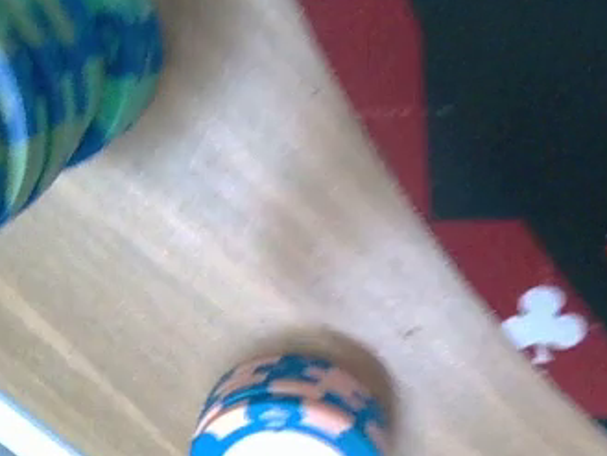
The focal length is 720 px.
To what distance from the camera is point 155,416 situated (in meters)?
0.16

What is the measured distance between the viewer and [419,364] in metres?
0.14

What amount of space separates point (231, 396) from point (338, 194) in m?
0.04

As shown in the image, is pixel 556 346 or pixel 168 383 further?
pixel 168 383

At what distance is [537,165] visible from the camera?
123mm

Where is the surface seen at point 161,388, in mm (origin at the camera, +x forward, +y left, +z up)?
(157, 30, -34)

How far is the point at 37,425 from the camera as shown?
16.7 centimetres

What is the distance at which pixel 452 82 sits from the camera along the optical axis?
0.12 m

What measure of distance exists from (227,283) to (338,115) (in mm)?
41

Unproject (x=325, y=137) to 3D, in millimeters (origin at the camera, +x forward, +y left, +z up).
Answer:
(131, -4, 16)

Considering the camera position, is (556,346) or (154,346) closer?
(556,346)

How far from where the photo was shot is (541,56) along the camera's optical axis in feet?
0.38

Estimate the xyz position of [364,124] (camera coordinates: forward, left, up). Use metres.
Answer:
(0.127, -0.011, 0.018)

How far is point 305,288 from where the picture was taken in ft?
0.47

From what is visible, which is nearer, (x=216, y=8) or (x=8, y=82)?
(x=8, y=82)

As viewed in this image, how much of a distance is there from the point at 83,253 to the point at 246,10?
59mm

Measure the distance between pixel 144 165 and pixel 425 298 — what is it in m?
0.06

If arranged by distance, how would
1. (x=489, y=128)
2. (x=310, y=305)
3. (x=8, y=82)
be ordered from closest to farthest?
(x=8, y=82)
(x=489, y=128)
(x=310, y=305)

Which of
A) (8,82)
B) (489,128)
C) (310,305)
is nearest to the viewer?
(8,82)

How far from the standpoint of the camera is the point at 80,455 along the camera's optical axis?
0.550 ft

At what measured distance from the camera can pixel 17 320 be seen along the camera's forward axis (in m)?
0.16

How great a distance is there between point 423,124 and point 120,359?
0.08 m

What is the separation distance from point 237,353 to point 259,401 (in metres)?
0.02
